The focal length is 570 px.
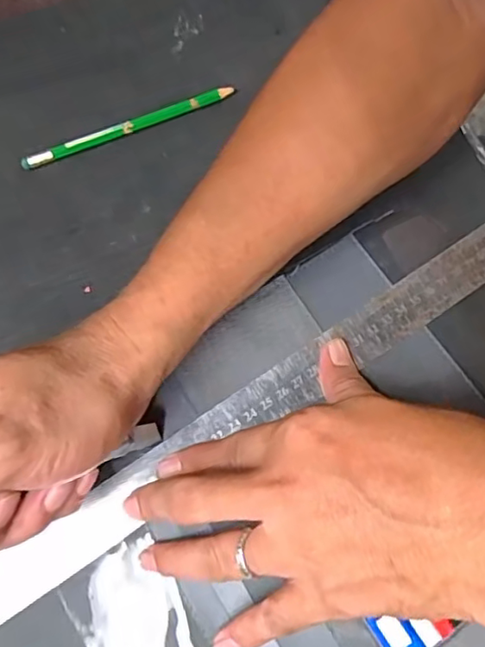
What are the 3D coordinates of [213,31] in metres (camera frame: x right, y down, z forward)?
(-0.019, -0.204, 0.383)

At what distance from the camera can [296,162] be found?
26.1 centimetres

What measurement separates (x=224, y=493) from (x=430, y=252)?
17.8 centimetres

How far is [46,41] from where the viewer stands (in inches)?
15.38

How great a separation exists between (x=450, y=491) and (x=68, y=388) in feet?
0.48

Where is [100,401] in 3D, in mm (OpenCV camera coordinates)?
(-55, 29, 237)

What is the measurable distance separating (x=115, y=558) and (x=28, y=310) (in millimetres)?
140

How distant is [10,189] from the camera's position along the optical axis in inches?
14.26

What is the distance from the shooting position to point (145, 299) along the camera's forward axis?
0.25 meters

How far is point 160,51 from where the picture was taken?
14.90 inches

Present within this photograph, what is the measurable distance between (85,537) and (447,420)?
0.18m

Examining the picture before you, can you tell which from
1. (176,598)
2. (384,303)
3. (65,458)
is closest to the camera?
(65,458)

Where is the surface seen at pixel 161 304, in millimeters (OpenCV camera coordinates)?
(-34, -10, 254)

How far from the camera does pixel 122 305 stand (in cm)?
25.6

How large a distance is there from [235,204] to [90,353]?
3.59 inches

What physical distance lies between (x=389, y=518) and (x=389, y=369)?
0.11 m

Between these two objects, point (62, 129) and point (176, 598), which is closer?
point (176, 598)

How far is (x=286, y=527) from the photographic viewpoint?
231mm

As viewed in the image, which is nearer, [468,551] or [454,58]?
[468,551]

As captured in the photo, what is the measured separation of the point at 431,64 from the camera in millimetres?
265

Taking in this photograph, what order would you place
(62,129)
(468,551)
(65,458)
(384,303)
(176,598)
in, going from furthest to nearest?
(62,129), (384,303), (176,598), (65,458), (468,551)

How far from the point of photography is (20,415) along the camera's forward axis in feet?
0.72

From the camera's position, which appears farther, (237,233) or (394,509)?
(237,233)
